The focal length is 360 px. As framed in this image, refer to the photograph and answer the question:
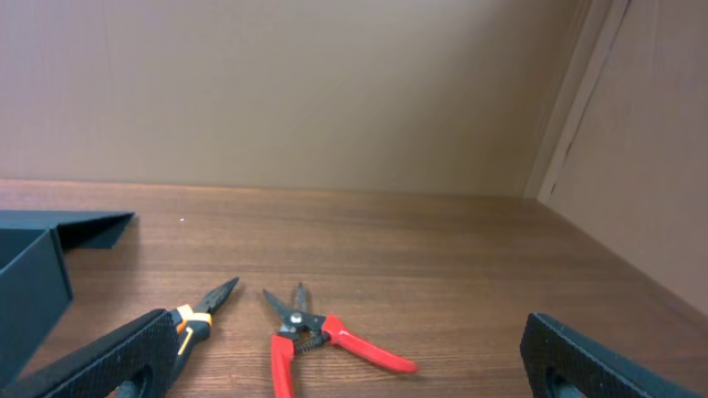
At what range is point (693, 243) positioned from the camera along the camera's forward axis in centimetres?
47.0

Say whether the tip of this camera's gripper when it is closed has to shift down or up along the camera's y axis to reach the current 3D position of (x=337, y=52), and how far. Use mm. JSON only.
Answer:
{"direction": "up", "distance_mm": 259}

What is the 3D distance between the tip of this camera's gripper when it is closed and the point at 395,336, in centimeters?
27.8

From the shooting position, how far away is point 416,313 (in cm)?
38.3

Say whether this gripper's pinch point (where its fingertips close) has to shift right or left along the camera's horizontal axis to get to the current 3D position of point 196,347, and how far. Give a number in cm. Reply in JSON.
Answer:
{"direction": "left", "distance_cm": 13.4}

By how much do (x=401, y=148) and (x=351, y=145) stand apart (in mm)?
91

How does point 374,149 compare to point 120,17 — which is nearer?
point 120,17

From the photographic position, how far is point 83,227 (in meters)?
0.444

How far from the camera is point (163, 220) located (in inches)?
19.23

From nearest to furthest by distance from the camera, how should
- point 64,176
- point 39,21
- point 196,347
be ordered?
point 196,347 → point 39,21 → point 64,176

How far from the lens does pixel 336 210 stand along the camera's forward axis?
58.1cm

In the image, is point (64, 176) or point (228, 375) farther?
point (64, 176)

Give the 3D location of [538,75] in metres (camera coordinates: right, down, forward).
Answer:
(0.333, -0.217, 0.631)

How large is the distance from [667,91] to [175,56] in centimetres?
71.1

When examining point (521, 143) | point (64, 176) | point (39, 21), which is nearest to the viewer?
point (39, 21)

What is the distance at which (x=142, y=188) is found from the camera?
1.855 feet

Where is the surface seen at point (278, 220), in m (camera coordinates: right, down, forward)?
(-0.106, 0.033, 0.527)

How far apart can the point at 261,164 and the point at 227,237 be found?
176mm

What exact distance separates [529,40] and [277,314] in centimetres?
58.8

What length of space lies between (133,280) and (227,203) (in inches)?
7.85

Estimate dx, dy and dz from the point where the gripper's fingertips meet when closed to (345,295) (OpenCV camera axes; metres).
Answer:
(-0.005, 0.073, 0.300)

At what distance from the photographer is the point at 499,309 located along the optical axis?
1.338ft

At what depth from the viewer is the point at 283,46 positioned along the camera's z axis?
534 millimetres

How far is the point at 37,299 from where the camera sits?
283 mm

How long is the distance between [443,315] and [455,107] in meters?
0.383

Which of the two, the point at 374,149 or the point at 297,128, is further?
the point at 374,149

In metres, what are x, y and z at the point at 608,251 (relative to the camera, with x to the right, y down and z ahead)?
(0.413, 0.086, 0.568)
